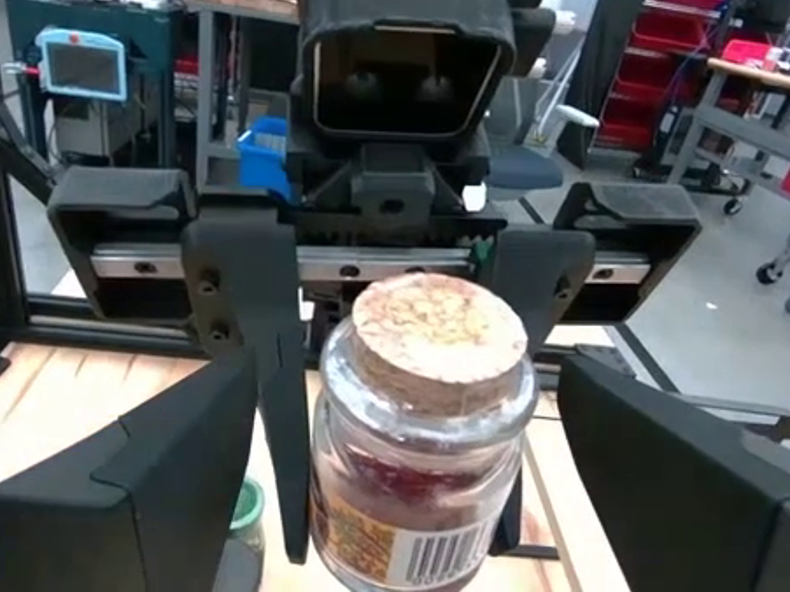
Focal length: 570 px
Prompt: How far would my fingertips travel in a straight line to get to the cork lid @ (438, 337), in centimeters?
Response: 1.4

Prompt: How far would my fingertips travel in a straight line to get to the jar @ (428, 398), in centimeters?
Response: 1.6

